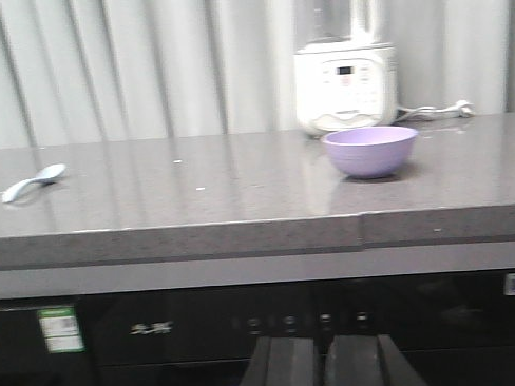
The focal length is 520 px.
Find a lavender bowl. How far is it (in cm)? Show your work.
Position in the image: (370, 152)
Edges: (327, 152), (409, 152)
Apparent size = 409 - 327 = 82 px
Physical size ≈ 11.2 cm
Depth = focal length * physical size / apparent size = 520 * 11.2 / 82 = 71.0 cm
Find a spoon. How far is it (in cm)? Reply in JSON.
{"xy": [46, 176], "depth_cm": 86.3}
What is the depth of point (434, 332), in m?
0.665
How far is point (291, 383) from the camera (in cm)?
9.8
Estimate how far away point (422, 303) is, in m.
0.652
